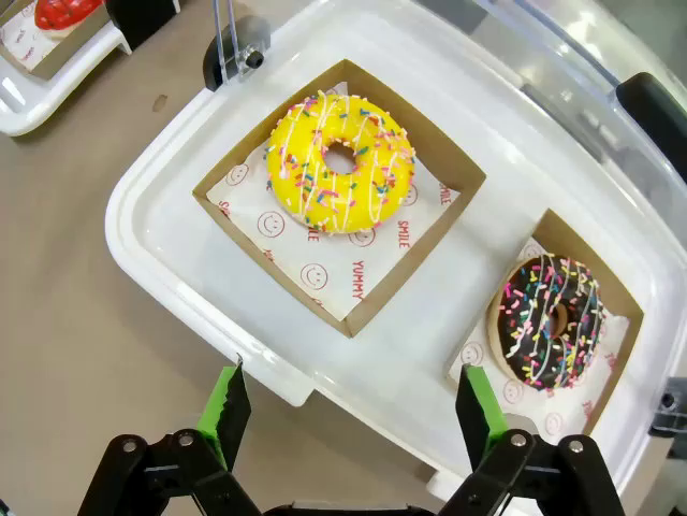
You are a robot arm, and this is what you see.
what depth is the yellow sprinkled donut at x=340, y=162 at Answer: 9.6in
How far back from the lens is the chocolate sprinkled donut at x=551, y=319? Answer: 9.5in
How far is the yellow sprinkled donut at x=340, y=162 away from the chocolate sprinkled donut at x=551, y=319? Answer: 7.0in
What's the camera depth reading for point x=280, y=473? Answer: 9.1in
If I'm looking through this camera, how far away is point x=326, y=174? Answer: 8.9in
